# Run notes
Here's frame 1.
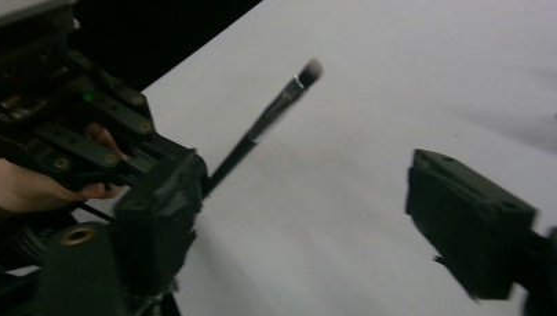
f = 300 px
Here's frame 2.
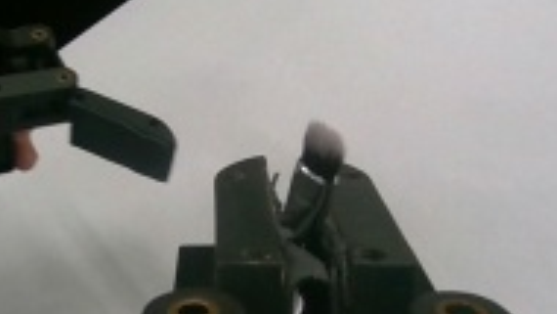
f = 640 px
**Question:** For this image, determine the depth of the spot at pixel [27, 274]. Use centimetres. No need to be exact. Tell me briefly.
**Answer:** About 33 cm from the camera.

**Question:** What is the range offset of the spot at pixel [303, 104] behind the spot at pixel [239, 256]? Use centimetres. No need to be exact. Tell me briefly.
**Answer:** 27 cm farther.

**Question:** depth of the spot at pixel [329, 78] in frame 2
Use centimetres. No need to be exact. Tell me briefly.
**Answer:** Its depth is about 36 cm.

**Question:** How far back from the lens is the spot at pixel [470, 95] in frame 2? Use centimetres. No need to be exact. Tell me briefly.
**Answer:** Somewhere near 31 cm.

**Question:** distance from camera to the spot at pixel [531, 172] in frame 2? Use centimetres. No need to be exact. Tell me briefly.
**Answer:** Its depth is about 27 cm.

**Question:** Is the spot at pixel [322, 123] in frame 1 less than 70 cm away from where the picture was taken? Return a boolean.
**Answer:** true

